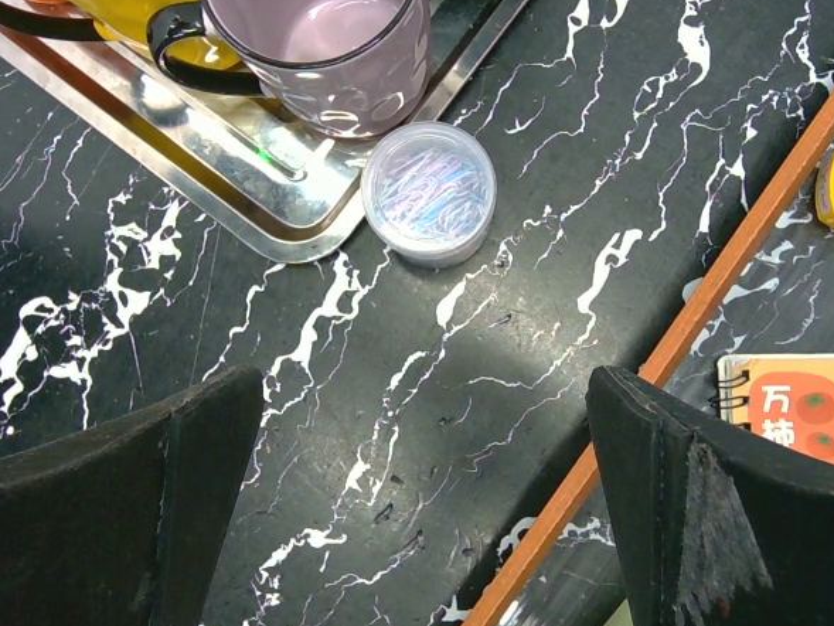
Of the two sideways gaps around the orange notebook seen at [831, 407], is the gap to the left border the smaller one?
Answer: No.
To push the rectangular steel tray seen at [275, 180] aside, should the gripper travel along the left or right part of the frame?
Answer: Left.
